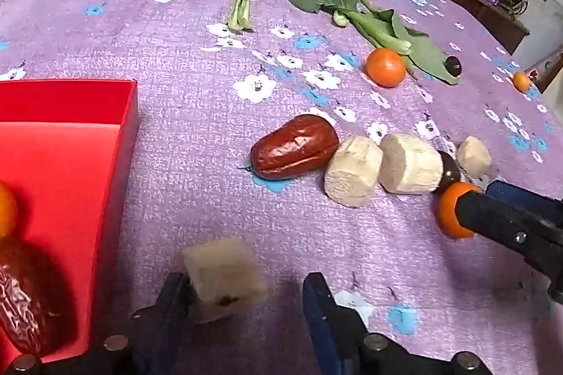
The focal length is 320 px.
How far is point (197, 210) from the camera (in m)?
0.154
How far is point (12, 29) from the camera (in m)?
0.223
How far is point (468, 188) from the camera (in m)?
0.157
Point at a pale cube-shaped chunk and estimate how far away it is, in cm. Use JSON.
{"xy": [224, 279], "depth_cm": 10.7}
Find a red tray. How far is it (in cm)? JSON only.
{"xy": [3, 91], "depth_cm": 13.6}
